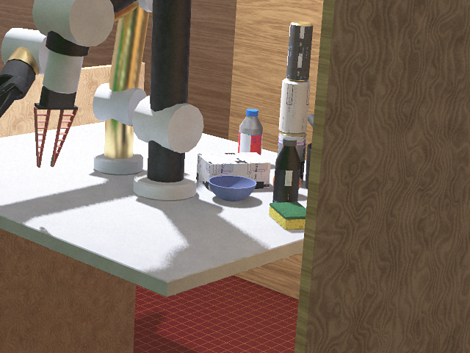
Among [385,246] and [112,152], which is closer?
[385,246]

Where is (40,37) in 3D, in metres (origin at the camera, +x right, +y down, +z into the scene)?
(-0.404, -0.288, 2.218)

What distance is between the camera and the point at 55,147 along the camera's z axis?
213.4 cm

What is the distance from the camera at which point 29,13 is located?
7053 millimetres

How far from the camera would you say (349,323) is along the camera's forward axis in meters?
1.738

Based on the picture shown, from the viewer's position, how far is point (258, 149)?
8.730 ft

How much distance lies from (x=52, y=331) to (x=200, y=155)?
89.5 centimetres

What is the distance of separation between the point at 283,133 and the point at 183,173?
0.915 feet

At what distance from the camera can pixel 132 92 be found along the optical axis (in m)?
2.476

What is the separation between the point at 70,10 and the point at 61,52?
9.6 cm

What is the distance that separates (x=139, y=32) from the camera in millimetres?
2484

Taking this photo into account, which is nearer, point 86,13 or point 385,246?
point 385,246

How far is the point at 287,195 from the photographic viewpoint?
7.527ft

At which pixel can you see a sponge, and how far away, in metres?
(288, 215), 2.190 metres

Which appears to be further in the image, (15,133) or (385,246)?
(15,133)

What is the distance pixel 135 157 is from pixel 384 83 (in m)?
1.003

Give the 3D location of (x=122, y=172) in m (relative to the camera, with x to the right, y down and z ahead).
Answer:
(-0.264, -0.009, 2.506)

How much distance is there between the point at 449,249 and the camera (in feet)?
6.361
